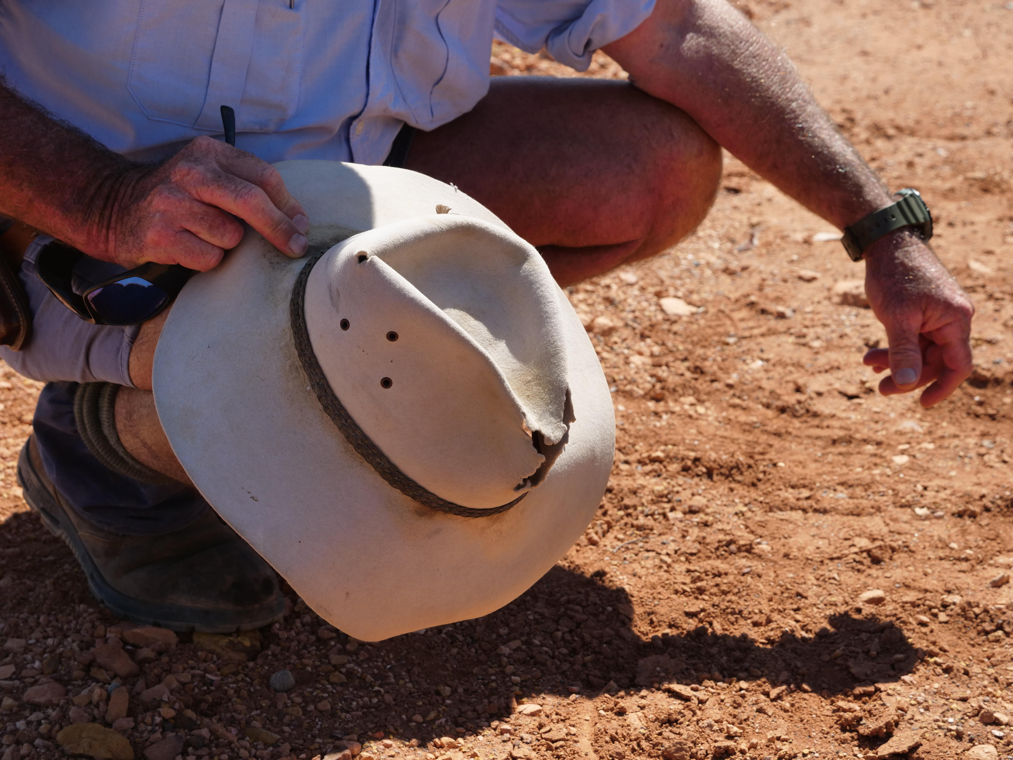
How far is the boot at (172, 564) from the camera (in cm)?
177.0
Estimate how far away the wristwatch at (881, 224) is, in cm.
157.0
